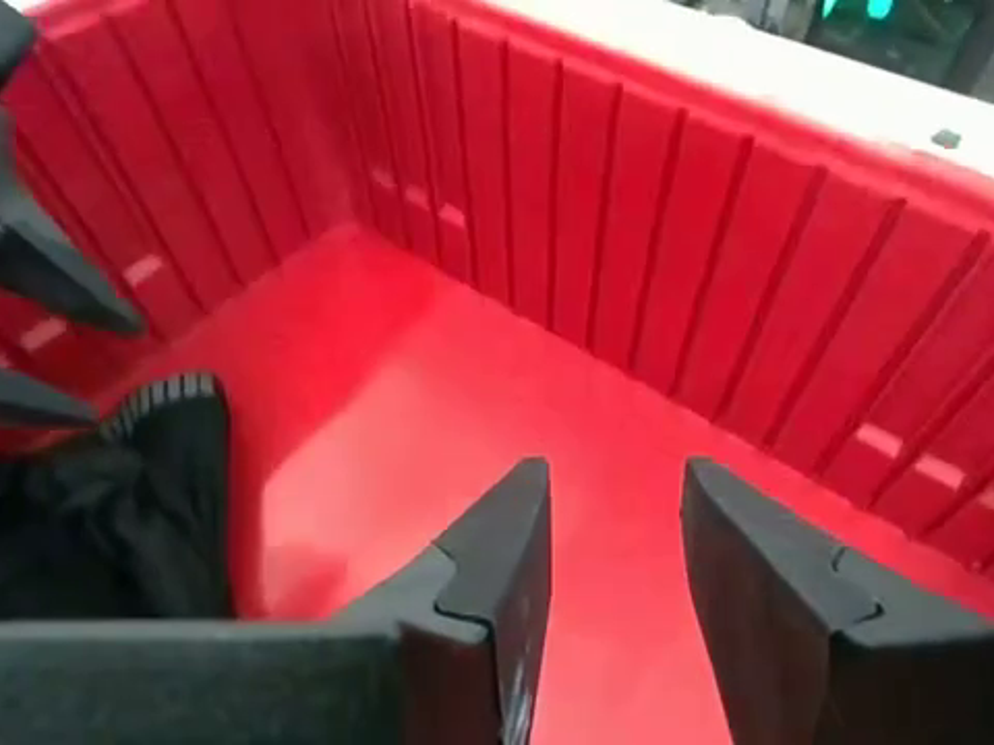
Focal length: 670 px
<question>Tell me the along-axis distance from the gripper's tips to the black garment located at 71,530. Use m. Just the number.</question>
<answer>0.182</answer>
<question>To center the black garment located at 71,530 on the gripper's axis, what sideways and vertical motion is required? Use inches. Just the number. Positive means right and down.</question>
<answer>-9.7, 5.1</answer>
